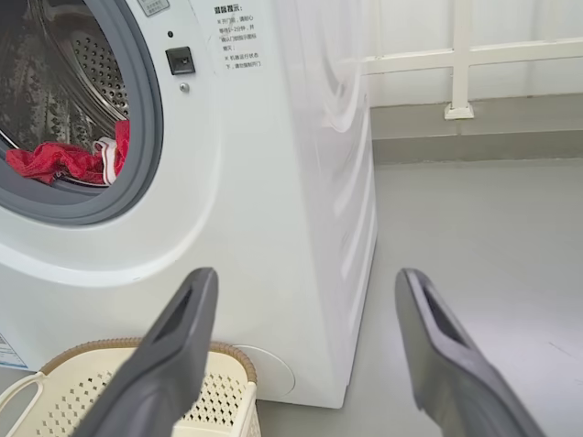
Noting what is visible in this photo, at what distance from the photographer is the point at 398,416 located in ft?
1.976

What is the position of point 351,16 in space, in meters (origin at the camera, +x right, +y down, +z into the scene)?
(0.084, -0.287, 0.655)

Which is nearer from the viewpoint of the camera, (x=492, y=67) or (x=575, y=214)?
(x=575, y=214)

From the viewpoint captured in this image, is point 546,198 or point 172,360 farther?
point 546,198

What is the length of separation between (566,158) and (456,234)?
0.441 meters

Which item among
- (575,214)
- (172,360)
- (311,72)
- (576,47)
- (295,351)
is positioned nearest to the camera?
(172,360)

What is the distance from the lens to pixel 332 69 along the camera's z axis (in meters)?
0.524

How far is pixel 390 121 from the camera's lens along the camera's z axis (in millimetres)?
1366

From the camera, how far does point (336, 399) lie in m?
0.586

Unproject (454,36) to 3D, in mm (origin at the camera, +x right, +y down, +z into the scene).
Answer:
(431, -485, 1223)

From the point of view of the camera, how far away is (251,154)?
0.414 m

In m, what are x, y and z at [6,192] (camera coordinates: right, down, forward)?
(-0.354, -0.032, 0.556)

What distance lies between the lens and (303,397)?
599 millimetres

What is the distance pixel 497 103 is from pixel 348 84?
36.39 inches

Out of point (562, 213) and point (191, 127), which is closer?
point (191, 127)

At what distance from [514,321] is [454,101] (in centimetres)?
77.4

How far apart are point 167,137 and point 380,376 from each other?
1.511ft

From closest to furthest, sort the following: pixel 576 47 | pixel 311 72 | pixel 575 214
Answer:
1. pixel 311 72
2. pixel 575 214
3. pixel 576 47

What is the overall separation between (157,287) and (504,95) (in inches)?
49.23

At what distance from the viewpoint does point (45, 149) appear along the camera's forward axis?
59.6 cm

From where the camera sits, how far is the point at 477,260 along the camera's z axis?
0.862 metres

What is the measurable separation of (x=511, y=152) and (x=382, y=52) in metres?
0.476

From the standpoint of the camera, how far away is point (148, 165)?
473 millimetres
